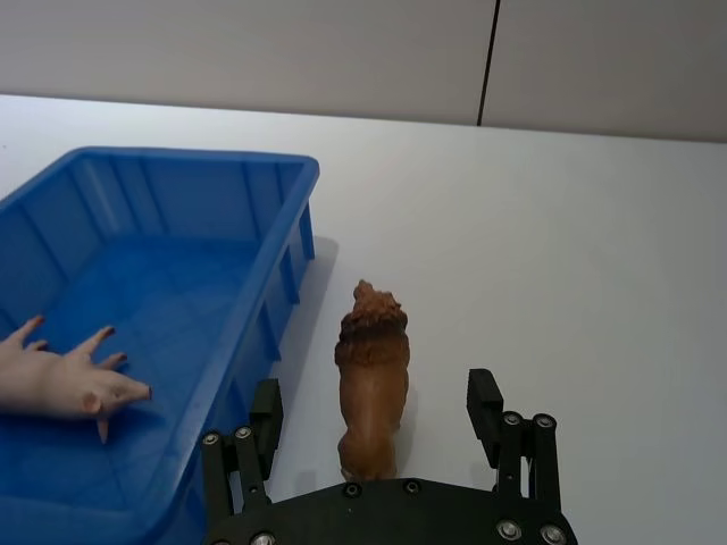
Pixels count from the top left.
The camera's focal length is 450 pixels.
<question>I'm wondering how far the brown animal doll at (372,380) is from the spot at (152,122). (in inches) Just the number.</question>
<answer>18.7</answer>
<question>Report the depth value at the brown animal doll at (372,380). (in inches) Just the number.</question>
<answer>7.4</answer>
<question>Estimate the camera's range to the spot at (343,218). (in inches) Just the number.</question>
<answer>14.7</answer>
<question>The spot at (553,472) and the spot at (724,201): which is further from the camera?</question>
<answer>spot at (724,201)</answer>
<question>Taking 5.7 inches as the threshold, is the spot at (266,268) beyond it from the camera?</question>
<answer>yes</answer>
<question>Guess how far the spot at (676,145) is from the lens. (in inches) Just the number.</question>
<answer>18.0</answer>
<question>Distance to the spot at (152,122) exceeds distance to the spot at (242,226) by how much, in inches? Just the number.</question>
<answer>7.5</answer>
